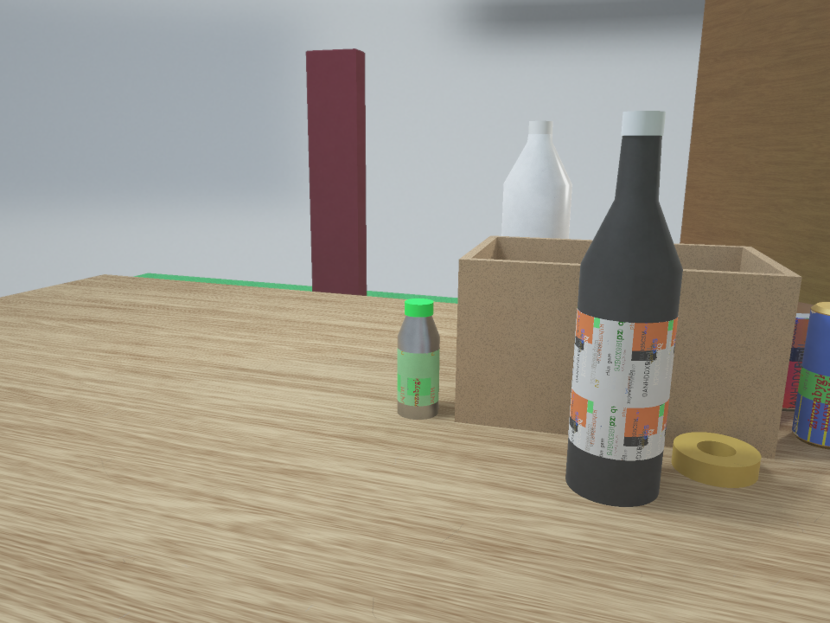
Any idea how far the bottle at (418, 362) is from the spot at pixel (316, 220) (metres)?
1.69 m
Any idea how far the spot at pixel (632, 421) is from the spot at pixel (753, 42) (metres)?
5.32 m
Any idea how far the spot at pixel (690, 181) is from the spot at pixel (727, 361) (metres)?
5.55 m
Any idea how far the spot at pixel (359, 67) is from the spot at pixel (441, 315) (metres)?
1.31 m
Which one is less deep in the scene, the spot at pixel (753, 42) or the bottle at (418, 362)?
the bottle at (418, 362)
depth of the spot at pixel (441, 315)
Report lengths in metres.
1.12 m
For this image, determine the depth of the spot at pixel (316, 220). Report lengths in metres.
2.28 m
